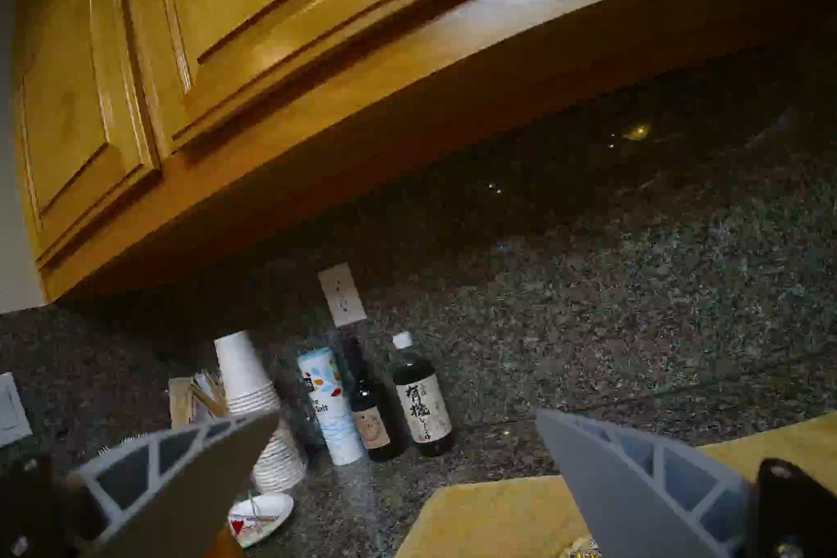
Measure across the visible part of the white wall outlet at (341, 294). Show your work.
True size ≈ 11.0 cm
Opposite edges: (332, 267), (351, 323)
Size in pixels = √((351 − 332)² + (323 − 267)²) = 59 px
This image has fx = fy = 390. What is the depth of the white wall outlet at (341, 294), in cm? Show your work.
Depth = focal length × true size / size in pixels = 390 × 11.0 / 59 = 72.7 cm
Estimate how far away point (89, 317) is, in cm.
70.7
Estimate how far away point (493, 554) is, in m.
0.362
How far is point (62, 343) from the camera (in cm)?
64.9
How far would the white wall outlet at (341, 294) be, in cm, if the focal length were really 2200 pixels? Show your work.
Depth = focal length × true size / size in pixels = 2200 × 11.0 / 59 = 410.2 cm
